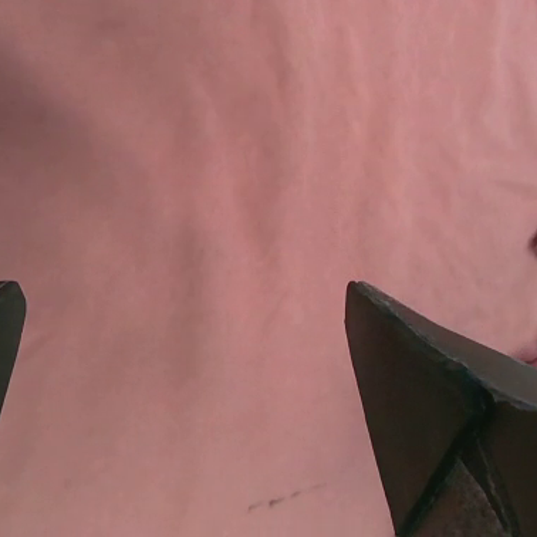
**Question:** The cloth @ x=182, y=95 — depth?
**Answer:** 22 cm

